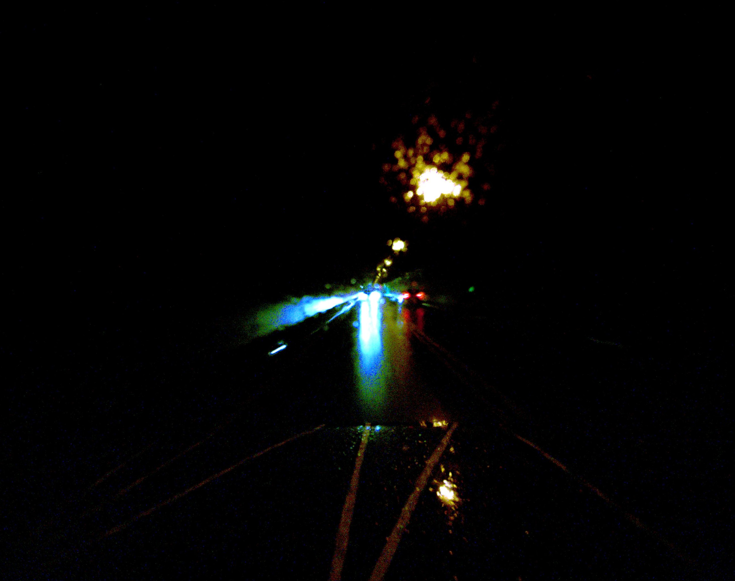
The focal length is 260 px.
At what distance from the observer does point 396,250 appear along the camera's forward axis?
2239cm

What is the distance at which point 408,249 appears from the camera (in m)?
23.1

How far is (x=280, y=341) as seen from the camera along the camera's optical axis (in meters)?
8.01

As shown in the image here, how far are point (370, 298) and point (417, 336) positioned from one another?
2831 centimetres

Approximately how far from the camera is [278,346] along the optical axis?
7.28m

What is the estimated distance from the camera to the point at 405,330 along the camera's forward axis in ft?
33.6

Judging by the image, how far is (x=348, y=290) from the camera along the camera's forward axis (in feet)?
130

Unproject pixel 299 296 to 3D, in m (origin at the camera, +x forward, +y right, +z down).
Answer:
(12.76, -3.43, 0.13)

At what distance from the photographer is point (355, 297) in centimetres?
5105

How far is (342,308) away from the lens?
2177 cm

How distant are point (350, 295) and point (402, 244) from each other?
926 inches

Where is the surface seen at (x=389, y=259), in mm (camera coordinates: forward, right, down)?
(27939, 2210, -3685)

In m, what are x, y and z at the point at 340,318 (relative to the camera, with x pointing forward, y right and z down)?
(15.63, -1.73, 1.50)

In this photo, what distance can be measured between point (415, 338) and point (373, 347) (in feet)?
6.28

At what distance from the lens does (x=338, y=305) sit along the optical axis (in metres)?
25.8
